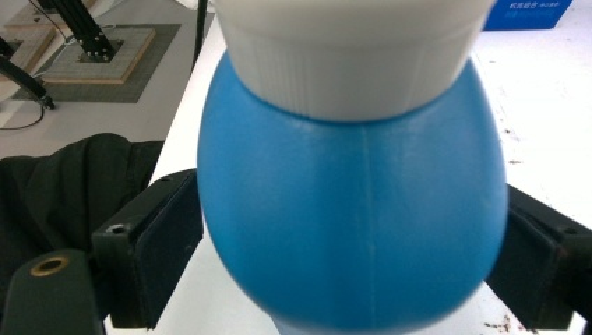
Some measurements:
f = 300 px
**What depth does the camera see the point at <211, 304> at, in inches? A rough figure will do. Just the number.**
7

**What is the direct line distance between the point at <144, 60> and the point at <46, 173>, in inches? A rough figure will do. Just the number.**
52

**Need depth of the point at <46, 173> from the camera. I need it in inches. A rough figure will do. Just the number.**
13

